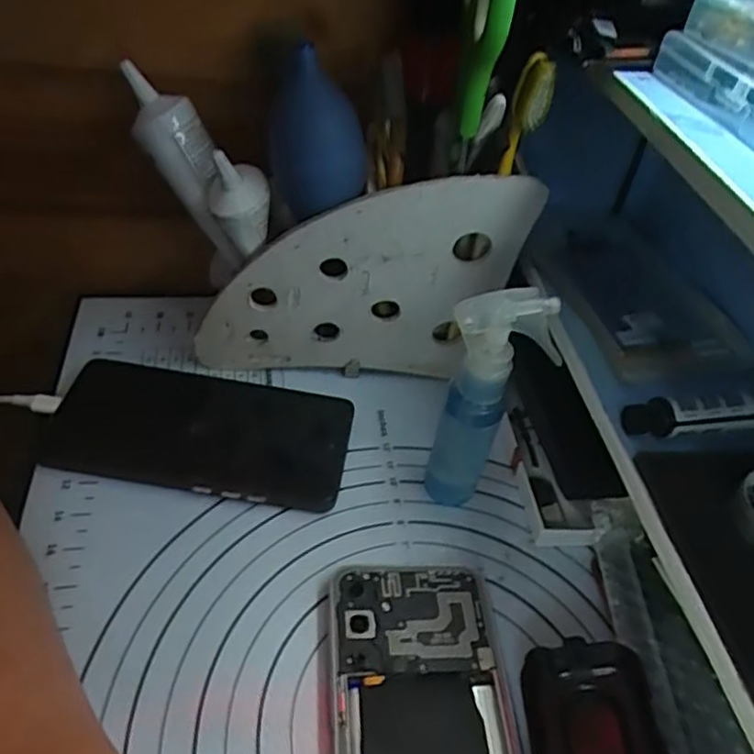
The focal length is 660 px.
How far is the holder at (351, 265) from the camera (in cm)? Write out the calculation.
Endpoints: (196, 354), (547, 192)
Actual size ≈ 21.9 cm
Apparent size = √((547 - 196)² + (354 - 192)²) = 387 px
Depth = focal length × actual size / apparent size = 660 × 21.9 / 387 = 37.3 cm
